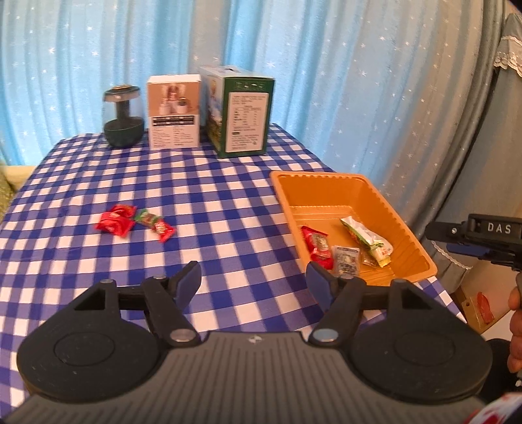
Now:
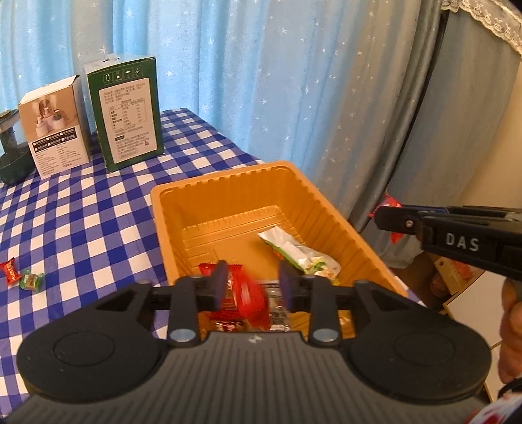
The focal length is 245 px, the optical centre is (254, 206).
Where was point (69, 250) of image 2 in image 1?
[187, 204]
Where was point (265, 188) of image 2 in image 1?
[346, 191]
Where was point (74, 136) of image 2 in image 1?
[192, 122]
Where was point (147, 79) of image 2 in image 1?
[267, 94]
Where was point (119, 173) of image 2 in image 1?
[229, 160]
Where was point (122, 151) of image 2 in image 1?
[235, 144]
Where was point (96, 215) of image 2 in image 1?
[212, 185]
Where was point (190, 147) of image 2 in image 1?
[285, 154]
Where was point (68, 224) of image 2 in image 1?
[185, 186]
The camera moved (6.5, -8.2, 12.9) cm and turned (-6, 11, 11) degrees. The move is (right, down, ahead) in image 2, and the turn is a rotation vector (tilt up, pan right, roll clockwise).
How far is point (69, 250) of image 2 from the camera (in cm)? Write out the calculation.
Same point in image 1: (187, 204)
Lens distortion: too large to triangulate
Depth ≈ 27.9 cm
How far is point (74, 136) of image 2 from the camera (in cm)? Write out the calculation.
Same point in image 1: (192, 122)
Lens distortion: too large to triangulate
Depth ≈ 38.9 cm
